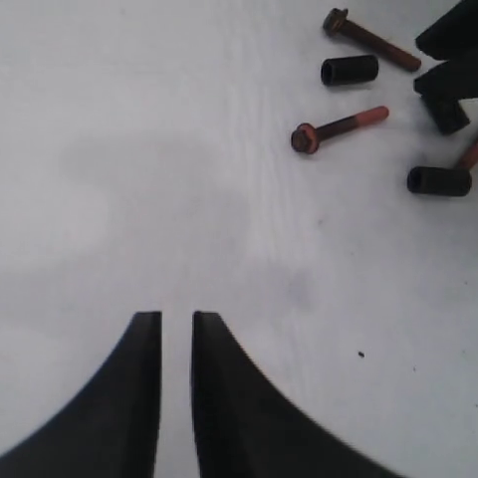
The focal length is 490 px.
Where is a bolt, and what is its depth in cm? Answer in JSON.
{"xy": [336, 24], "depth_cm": 34.7}
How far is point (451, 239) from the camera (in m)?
0.322
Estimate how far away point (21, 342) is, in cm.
26.1
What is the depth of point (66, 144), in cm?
30.4
